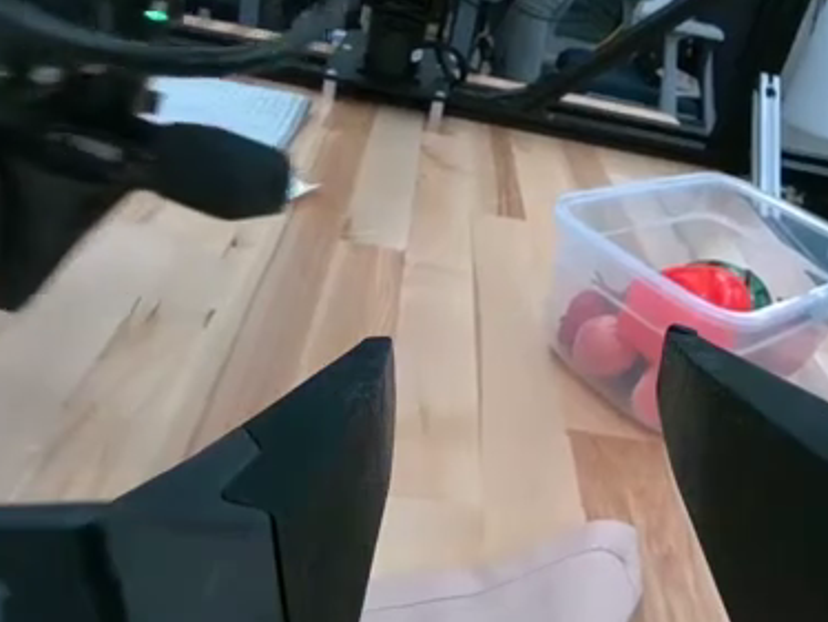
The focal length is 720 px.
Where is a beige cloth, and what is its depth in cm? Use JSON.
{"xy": [570, 587], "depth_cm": 26.6}
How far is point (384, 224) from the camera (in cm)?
49.1
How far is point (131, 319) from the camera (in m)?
0.35
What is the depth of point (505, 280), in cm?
46.1
